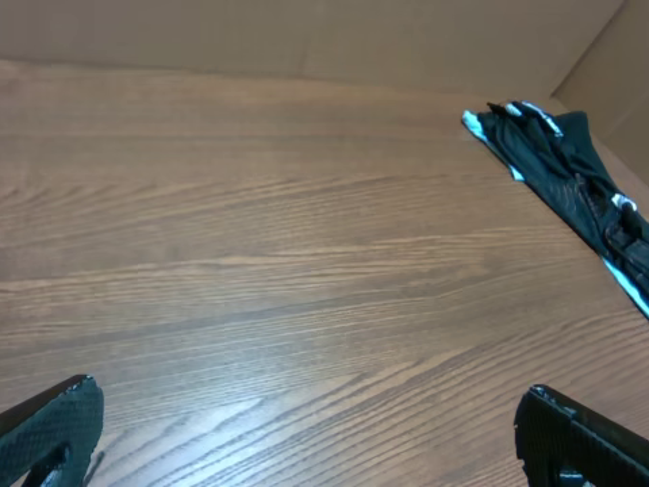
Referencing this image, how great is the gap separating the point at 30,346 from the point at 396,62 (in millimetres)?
740

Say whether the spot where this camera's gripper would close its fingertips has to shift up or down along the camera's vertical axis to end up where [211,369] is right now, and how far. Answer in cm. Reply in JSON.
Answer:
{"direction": "down", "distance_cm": 8.4}

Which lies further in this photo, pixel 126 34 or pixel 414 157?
pixel 414 157

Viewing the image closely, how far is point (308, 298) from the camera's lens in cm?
49.1

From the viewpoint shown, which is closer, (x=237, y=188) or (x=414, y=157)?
(x=237, y=188)

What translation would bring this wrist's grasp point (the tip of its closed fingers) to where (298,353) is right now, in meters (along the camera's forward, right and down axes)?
(0.350, -0.023, 0.078)

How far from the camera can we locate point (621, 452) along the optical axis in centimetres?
6.6

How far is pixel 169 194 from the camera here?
0.527 metres

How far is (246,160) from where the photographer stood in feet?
1.984

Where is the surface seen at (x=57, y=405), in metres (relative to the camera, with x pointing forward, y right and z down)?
(0.078, -0.049, 0.029)

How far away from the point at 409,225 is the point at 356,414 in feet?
0.942

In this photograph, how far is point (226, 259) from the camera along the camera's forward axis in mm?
491

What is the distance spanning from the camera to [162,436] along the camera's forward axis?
0.361m

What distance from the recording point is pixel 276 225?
546 mm

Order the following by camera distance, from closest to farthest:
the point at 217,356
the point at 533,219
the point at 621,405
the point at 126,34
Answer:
the point at 217,356 < the point at 621,405 < the point at 126,34 < the point at 533,219

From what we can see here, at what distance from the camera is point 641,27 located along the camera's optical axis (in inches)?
35.15

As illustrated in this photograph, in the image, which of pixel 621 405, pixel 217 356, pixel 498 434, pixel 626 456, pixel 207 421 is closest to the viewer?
pixel 626 456

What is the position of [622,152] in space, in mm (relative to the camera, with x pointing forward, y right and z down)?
(965, 647, -199)

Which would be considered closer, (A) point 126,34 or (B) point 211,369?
(B) point 211,369

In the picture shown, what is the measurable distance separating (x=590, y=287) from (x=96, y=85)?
77.0cm

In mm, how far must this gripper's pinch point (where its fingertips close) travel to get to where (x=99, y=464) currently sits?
325

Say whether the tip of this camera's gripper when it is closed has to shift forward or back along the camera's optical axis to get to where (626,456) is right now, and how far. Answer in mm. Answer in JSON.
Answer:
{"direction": "back", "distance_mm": 30}

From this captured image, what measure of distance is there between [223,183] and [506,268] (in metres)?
0.405

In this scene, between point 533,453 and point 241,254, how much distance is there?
0.435 metres

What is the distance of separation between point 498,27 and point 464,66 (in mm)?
89

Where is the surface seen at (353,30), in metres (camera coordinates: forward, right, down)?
(0.744, 0.049, -0.361)

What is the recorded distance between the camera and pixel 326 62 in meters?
0.776
